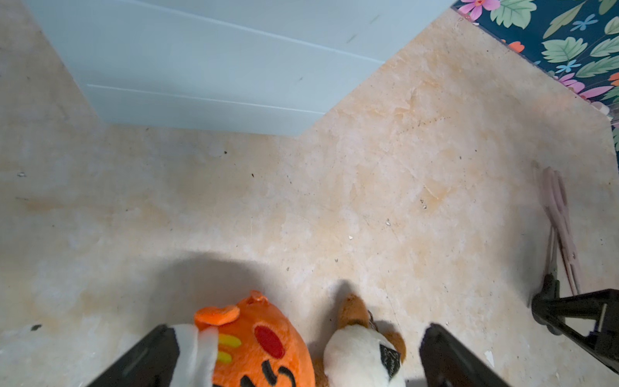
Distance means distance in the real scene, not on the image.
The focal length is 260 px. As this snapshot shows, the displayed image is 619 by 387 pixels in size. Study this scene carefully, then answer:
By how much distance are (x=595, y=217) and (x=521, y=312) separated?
28.6 cm

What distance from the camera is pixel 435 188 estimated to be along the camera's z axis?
0.953ft

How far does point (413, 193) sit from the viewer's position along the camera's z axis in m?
0.274

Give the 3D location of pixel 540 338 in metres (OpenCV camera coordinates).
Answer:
(0.293, 0.172, 0.338)

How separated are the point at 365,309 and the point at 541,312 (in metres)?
0.233

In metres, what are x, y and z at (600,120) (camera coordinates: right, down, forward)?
(0.589, -0.140, 0.538)

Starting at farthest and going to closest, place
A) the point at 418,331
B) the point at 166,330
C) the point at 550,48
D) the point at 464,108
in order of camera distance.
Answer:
the point at 550,48 > the point at 464,108 > the point at 418,331 > the point at 166,330

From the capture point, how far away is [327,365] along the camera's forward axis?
0.605 ft

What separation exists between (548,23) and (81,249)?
0.621m

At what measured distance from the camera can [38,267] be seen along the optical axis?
0.138 meters

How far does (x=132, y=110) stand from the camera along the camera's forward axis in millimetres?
140

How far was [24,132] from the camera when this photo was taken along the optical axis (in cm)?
14.3

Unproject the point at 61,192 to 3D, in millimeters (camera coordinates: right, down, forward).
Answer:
(-145, -1, 147)

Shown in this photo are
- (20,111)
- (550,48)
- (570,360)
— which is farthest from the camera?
(550,48)

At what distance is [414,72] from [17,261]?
36.4 centimetres

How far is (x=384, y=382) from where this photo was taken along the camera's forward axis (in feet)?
0.591

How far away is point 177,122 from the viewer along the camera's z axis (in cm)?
16.0

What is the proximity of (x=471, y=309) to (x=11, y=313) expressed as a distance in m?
0.371

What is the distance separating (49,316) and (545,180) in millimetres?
566

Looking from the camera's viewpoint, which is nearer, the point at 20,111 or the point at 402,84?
the point at 20,111

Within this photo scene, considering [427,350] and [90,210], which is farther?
[90,210]

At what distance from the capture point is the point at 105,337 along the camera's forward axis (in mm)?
147

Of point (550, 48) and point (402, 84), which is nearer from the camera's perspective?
point (402, 84)
